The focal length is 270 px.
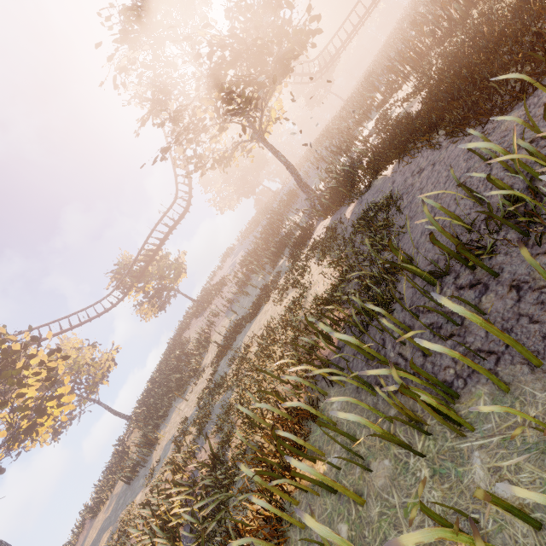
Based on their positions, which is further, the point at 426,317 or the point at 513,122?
the point at 513,122

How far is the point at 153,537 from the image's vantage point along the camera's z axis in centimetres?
776

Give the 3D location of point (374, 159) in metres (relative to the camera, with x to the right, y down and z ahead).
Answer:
(4.26, -4.76, 11.50)

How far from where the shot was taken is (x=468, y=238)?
4.13 meters

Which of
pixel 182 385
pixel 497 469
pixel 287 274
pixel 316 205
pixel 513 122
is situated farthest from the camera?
pixel 182 385

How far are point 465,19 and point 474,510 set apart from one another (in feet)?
61.0

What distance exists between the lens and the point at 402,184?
26.1 feet

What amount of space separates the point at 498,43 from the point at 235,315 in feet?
62.1

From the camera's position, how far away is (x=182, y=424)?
15312mm

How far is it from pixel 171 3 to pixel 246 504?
781 inches

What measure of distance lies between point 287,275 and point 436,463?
40.1 feet

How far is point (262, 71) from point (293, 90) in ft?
120

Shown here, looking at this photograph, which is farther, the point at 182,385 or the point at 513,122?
the point at 182,385

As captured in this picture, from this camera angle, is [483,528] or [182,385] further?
[182,385]

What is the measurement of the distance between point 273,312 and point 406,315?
8927 mm

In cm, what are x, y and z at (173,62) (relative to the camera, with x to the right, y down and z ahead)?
(-548, -1160, 1506)

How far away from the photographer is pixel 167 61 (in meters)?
14.3

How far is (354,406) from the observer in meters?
4.23

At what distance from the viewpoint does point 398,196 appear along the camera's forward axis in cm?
764

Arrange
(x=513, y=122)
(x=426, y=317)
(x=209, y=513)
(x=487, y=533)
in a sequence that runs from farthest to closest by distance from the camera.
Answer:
(x=209, y=513) → (x=513, y=122) → (x=426, y=317) → (x=487, y=533)

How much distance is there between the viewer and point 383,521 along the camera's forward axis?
279cm

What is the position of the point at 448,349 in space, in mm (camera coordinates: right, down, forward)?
(1597, 695, 2486)

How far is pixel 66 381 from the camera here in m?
21.9
